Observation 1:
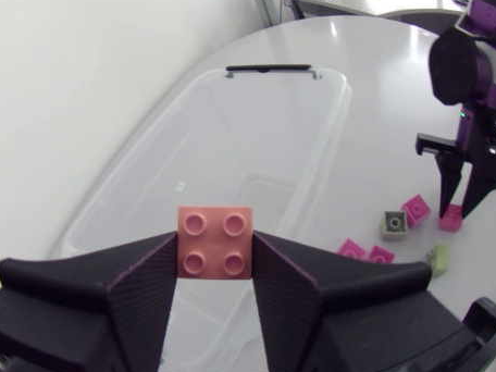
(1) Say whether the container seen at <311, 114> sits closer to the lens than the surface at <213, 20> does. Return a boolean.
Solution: True
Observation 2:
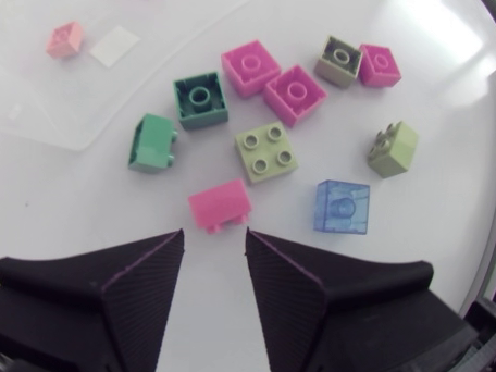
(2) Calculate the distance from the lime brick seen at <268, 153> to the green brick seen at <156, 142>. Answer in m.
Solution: 0.067 metres
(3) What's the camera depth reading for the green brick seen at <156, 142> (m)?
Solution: 0.135 metres
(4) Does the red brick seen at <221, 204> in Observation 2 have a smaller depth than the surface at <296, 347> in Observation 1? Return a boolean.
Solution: False
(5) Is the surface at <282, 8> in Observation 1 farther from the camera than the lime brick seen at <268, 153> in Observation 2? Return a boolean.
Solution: True
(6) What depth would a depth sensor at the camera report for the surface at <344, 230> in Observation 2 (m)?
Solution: 0.142 metres
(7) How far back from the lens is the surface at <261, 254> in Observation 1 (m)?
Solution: 0.089 metres
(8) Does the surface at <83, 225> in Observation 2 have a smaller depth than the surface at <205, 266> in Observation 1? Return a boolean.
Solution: False
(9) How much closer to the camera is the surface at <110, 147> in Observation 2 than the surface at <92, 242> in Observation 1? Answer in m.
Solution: 0.043 metres
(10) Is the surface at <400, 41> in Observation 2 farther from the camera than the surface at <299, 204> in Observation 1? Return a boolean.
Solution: True
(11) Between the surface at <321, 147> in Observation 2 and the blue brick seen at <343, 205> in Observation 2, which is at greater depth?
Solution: The surface at <321, 147> in Observation 2
